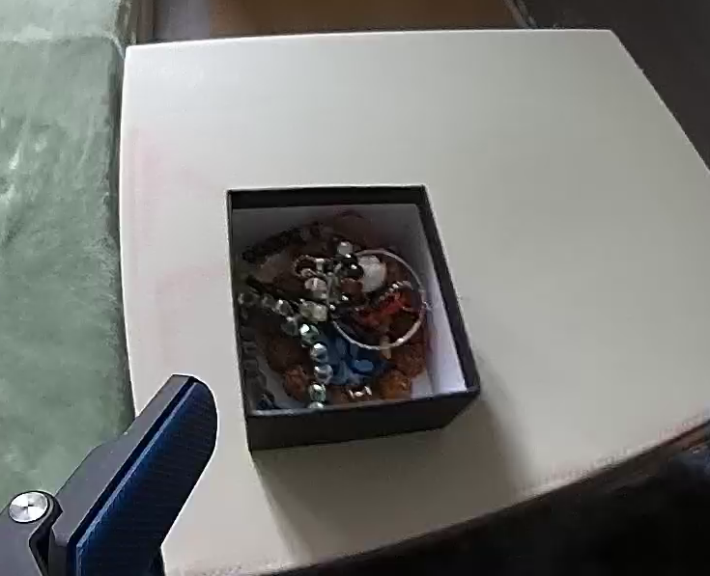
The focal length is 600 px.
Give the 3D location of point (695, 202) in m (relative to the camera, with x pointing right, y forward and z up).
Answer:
(0.261, 0.402, 0.062)

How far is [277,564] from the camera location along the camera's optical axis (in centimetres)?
25.8

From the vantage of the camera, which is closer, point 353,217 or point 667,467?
point 353,217

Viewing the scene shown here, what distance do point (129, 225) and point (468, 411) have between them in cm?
21.9

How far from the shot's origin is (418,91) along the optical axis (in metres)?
0.42

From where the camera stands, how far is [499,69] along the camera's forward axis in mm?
446

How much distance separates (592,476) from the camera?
29.4 cm

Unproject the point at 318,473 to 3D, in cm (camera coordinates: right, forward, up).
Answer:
(-2.0, 28.3, -9.1)

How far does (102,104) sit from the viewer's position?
0.38 metres

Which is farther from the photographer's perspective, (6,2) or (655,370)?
(6,2)

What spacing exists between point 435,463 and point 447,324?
7.4 centimetres

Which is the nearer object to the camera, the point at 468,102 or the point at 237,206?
the point at 237,206

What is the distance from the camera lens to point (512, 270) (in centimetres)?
35.7

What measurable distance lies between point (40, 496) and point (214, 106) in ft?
1.14

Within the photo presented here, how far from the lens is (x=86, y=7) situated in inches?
16.79

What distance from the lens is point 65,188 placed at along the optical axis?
1.118ft

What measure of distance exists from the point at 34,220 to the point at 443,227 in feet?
0.84
